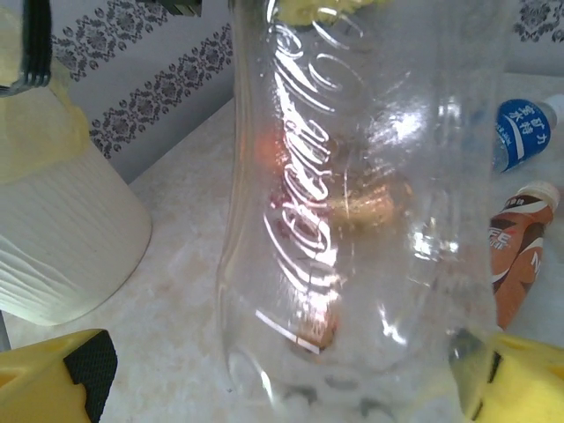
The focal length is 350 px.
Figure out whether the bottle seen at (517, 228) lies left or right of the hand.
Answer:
right
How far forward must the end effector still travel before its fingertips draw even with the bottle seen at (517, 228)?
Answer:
169 millimetres
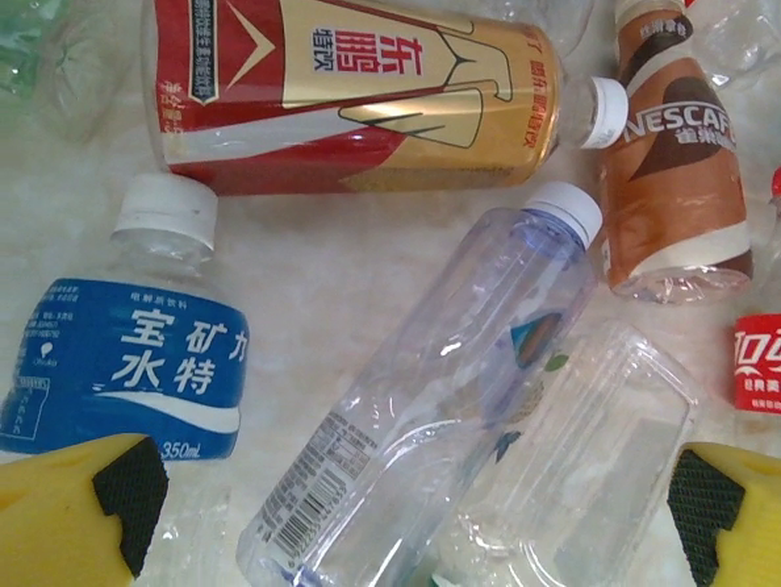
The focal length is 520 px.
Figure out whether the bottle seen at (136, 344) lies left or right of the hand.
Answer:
left
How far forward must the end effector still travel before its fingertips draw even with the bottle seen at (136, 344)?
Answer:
46 millimetres
